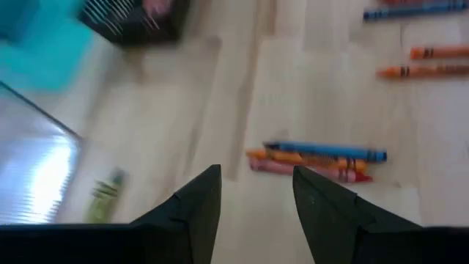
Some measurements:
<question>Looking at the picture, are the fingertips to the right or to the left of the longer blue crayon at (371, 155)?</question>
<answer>Left.</answer>
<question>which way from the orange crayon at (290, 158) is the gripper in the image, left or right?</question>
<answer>Left.</answer>
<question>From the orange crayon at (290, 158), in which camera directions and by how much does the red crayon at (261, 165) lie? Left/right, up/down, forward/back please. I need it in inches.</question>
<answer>Left 0.9 inches, down 0.2 inches and forward 0.1 inches.</answer>
